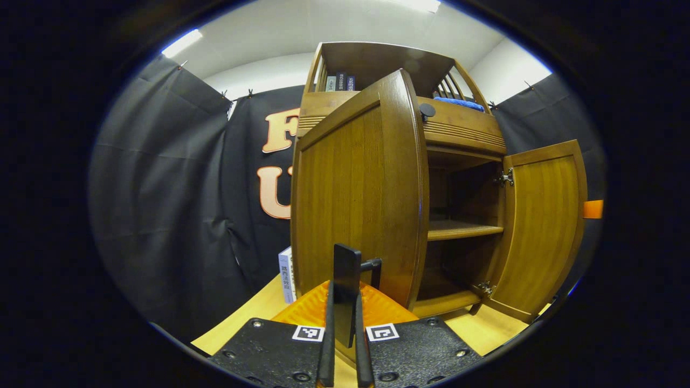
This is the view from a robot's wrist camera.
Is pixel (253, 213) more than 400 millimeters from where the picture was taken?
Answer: Yep
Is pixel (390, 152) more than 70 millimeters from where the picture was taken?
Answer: Yep
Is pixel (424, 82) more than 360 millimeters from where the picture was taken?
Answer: Yep
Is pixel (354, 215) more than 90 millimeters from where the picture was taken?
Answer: Yep
